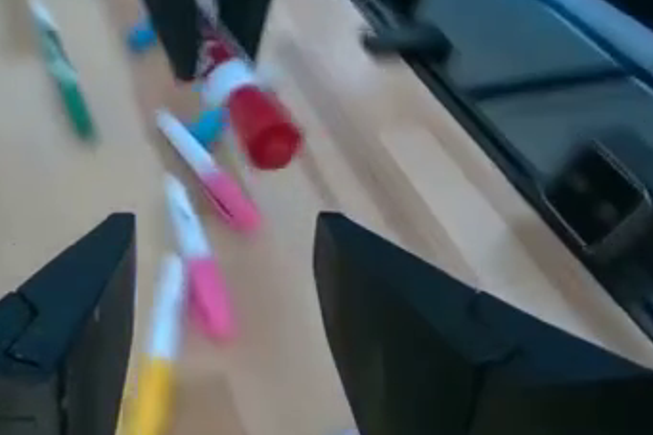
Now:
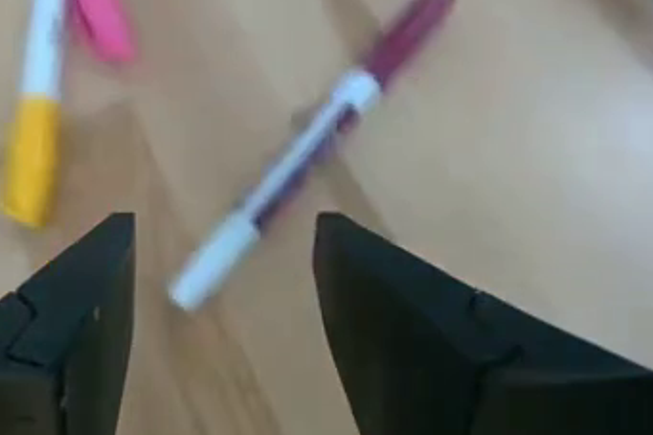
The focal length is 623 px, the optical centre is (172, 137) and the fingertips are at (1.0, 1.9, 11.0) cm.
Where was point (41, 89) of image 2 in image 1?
[161, 350]
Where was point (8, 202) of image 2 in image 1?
out of view
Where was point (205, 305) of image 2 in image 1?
out of view
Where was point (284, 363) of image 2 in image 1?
out of view
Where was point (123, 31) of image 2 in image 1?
[227, 317]
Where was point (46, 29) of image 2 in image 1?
[169, 305]
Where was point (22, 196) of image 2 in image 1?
[139, 433]
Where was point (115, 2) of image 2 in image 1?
[223, 294]
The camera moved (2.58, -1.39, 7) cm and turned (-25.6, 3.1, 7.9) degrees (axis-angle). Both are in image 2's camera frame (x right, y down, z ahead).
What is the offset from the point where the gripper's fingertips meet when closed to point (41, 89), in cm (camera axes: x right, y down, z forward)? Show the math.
Same point in image 1: (161, 350)
Lens distortion: small
Without the rotation = (161, 350) rotated by (25.6, -3.1, -7.9) degrees = (137, 66)
Shift in x = 137 - 41 = 96 px
Pixels from centre = 137 - 172 = -35 px
Depth = (focal length * move right - pixels from centre * move ahead) / shift = (623 * 2.58 - (-35) * 7) / 96 = (1607.34 - (-245)) / 96 = 1852.34 / 96 = 19.3 cm
Right of the camera = (x - centre x) * depth / focal length = (41 - 172) * 19.3 / 623 = -4.1 cm
Down from the camera = (y - centre y) * depth / focal length = (89 - 137) * 19.3 / 623 = -1.5 cm
From the fingertips = (right, down, depth) - fingertips = (-4.1, -1.5, 19.3) - (1.0, 1.9, 11.0) = (-5.1, -3.4, 8.3) cm
Would the fingertips close on that exact spot? no
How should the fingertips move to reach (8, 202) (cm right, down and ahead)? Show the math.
Same point in image 1: out of view, so can't triangulate
Depth by eye ~ 17.8 cm
Right of the camera = (x - centre x) * depth / focal length = (8 - 172) * 17.8 / 623 = -4.7 cm
Down from the camera = (y - centre y) * depth / focal length = (202 - 137) * 17.8 / 623 = 1.9 cm
From the fingertips = (right, down, depth) - fingertips = (-4.7, 1.9, 17.8) - (1.0, 1.9, 11.0) = (-5.7, 0.0, 6.8) cm
Would the fingertips close on that exact spot? no
